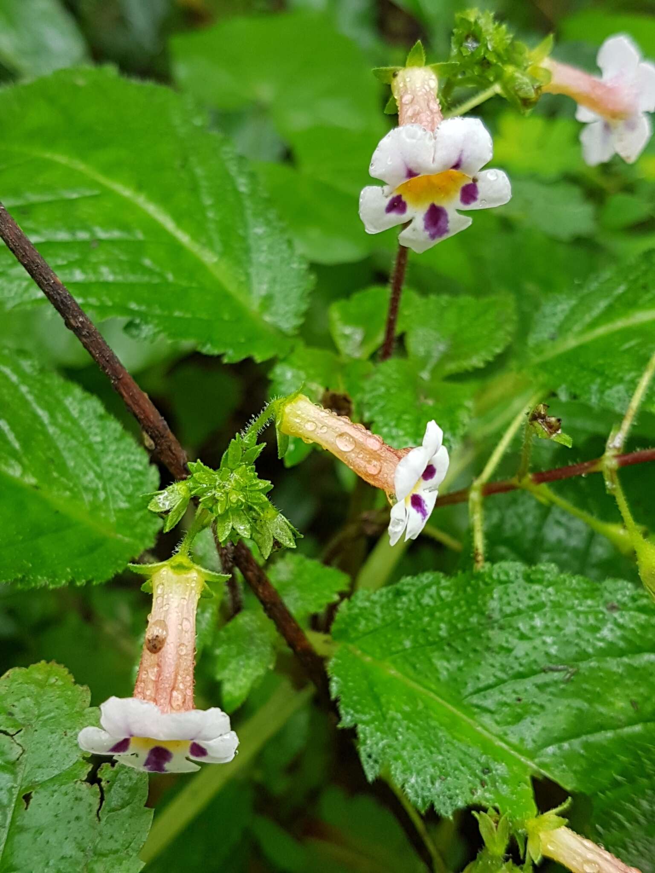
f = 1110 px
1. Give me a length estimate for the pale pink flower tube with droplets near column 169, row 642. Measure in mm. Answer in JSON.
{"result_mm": 22}
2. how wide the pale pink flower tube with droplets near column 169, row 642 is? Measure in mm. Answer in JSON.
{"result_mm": 8}
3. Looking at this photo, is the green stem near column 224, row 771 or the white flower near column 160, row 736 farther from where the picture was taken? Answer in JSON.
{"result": "green stem"}
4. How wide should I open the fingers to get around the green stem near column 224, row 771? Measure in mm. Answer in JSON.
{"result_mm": 6}
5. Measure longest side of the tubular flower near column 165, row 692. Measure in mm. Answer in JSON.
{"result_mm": 31}
